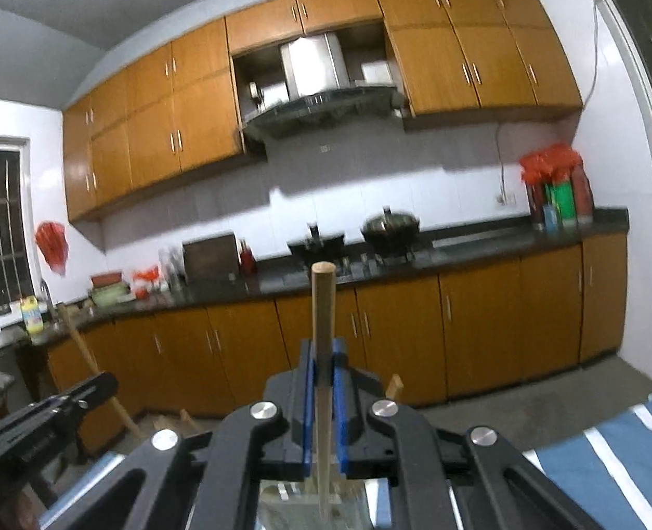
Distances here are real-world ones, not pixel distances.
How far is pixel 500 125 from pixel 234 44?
1.731 m

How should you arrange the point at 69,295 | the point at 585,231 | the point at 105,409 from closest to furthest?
1. the point at 585,231
2. the point at 105,409
3. the point at 69,295

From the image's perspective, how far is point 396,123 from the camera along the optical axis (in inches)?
71.88

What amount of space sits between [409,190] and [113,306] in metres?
2.157

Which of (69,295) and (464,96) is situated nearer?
(464,96)

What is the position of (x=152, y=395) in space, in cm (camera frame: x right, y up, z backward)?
(-114.3, -85.3, -175.2)

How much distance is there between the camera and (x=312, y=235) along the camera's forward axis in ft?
5.234

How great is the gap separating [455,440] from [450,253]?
155.4cm

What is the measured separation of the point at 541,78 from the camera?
50.45 inches

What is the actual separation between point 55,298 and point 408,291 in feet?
7.834

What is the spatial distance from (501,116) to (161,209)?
95.47 inches

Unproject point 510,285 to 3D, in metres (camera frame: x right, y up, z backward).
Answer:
(0.865, -0.094, -1.315)

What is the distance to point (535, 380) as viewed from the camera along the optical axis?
4.538 feet

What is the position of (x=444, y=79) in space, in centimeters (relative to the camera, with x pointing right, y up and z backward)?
(62.7, 97.8, -139.4)

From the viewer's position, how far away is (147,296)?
196.0 cm

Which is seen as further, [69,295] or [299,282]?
[69,295]

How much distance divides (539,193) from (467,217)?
50.9 cm

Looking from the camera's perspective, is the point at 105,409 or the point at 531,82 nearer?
the point at 531,82

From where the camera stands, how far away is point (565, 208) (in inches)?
58.84

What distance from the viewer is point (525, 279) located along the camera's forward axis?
1297 millimetres

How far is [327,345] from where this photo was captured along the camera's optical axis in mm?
103

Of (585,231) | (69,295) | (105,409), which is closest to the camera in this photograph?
(585,231)

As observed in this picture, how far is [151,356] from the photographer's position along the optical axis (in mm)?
1684
